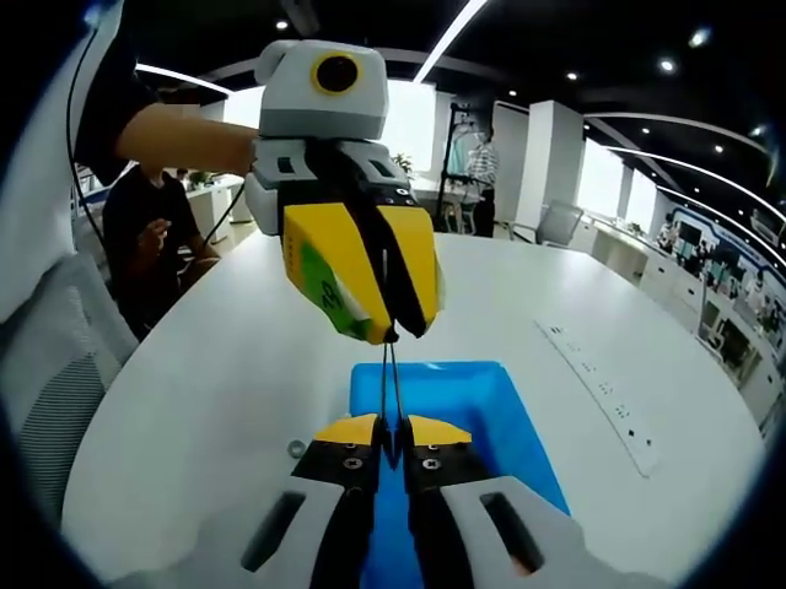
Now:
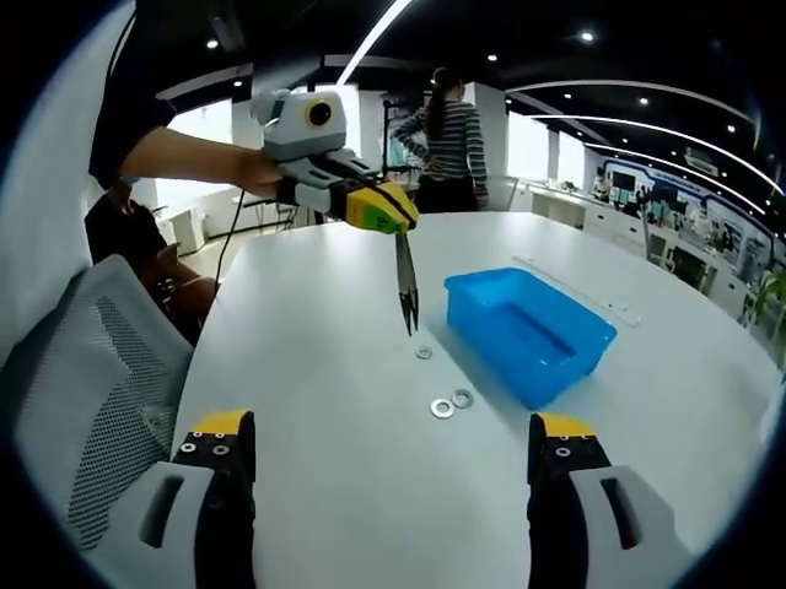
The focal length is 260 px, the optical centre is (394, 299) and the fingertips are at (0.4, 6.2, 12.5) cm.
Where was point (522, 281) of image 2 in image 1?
[495, 384]
